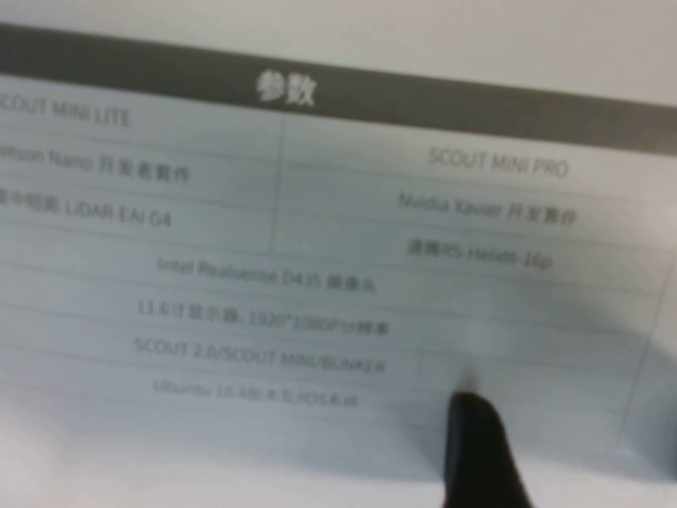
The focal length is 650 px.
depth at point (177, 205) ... 0.103 meters
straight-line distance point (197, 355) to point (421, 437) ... 0.043 meters
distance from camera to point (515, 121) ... 0.100 meters
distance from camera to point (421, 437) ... 0.117 meters
